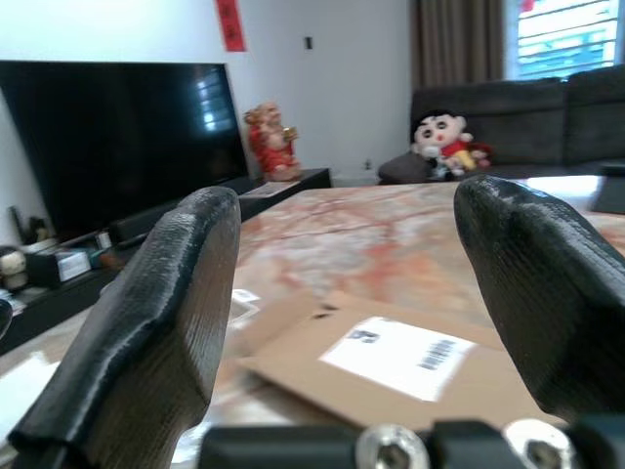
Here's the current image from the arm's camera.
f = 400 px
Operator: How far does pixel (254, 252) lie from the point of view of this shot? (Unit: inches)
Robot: 27.5 inches
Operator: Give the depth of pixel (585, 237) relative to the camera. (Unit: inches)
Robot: 2.5 inches
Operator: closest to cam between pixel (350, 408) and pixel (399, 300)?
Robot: Pixel (350, 408)
